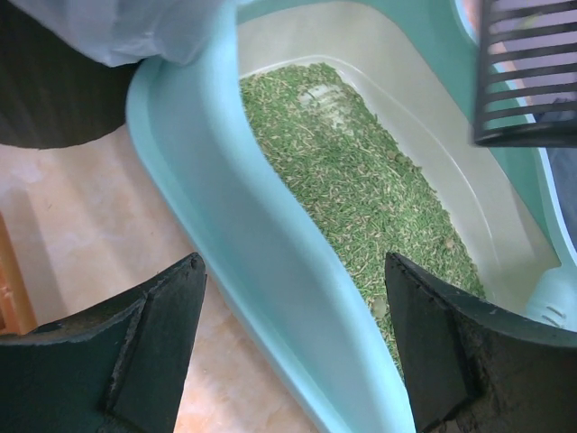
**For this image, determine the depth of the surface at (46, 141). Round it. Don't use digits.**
Twenty-seven centimetres.

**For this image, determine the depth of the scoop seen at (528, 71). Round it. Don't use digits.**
Twenty centimetres.

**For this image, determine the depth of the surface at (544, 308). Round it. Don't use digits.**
Thirty-five centimetres.

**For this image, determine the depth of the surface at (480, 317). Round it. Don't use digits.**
Eight centimetres.

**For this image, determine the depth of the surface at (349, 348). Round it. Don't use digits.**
Nineteen centimetres.

